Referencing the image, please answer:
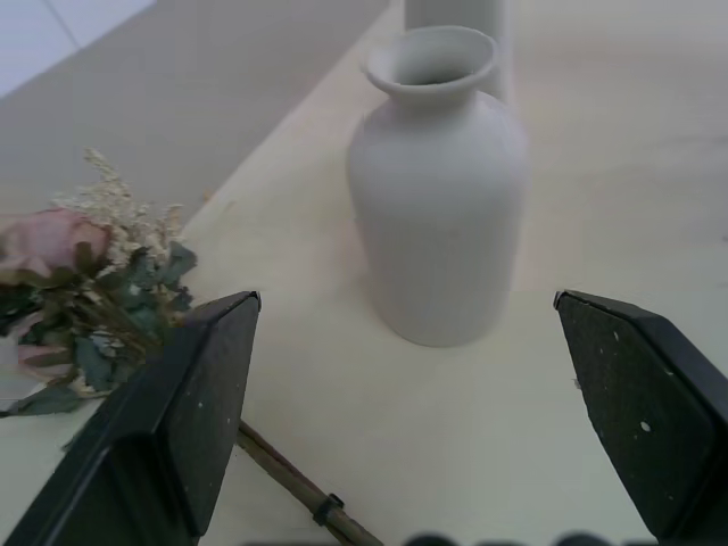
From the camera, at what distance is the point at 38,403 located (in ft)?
0.795

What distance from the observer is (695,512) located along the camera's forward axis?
0.061 m

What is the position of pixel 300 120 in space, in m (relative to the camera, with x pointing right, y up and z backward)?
(-0.058, 0.141, -0.408)

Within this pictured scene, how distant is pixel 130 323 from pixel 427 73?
0.611ft

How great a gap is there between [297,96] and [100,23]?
1.333 ft

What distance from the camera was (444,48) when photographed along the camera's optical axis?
173mm

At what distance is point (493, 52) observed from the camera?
0.515 feet

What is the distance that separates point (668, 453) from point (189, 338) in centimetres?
7.5

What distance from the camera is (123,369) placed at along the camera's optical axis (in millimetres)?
234

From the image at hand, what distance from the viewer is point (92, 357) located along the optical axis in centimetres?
23.3

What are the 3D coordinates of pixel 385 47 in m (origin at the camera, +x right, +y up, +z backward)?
(0.008, 0.087, -0.171)

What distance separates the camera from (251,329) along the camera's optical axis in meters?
0.101

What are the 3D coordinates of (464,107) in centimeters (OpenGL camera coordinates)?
(3.6, 6.0, -16.1)

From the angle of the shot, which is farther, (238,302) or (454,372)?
(454,372)

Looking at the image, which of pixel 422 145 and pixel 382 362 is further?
pixel 382 362

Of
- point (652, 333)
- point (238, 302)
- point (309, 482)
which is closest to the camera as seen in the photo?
point (652, 333)

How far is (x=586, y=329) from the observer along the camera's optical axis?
0.089 meters

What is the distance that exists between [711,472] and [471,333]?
0.174 m

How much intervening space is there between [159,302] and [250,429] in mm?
80

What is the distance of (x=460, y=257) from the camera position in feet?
0.633

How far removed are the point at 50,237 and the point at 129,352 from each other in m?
0.072

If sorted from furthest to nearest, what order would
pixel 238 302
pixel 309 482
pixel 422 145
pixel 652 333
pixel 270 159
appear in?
pixel 270 159 → pixel 309 482 → pixel 422 145 → pixel 238 302 → pixel 652 333

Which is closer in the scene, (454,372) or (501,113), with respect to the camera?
(501,113)
